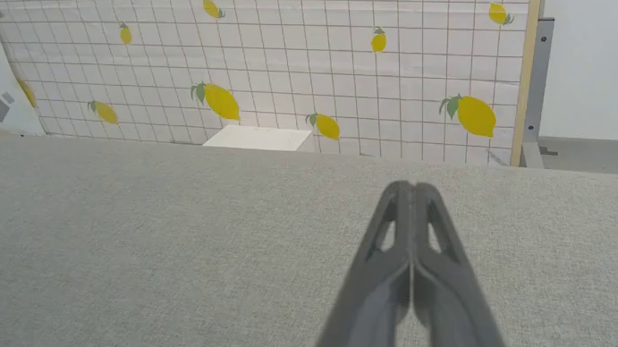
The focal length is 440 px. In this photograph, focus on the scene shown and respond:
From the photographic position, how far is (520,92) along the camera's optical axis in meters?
0.820

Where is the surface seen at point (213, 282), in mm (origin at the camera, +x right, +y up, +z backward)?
(-62, -73, -318)

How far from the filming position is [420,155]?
97.2 centimetres

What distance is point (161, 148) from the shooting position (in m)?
0.542

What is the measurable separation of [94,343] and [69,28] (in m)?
1.066

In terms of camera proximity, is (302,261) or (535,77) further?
(535,77)

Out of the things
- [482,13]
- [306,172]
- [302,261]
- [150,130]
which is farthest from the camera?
[150,130]

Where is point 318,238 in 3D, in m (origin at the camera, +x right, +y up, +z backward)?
(0.009, -0.049, -0.343)

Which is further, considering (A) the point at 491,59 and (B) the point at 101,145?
(A) the point at 491,59

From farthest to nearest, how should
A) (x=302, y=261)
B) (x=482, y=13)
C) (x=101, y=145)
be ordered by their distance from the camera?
(x=482, y=13), (x=101, y=145), (x=302, y=261)

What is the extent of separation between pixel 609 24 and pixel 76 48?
4.077 ft

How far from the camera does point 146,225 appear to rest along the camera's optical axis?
391 mm

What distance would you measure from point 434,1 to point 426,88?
17.5cm

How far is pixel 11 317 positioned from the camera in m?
0.320

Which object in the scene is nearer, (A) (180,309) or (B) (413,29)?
(A) (180,309)

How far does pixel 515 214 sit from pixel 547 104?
0.768m

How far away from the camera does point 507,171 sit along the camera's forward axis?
40.2cm

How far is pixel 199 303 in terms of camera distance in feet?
0.990

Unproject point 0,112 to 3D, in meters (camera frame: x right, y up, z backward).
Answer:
(-0.863, 0.177, -1.404)

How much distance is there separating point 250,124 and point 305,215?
0.764 meters

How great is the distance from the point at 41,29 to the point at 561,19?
1227 mm

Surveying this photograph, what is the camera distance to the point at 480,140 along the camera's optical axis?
901 mm

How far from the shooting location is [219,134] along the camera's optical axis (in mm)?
1100
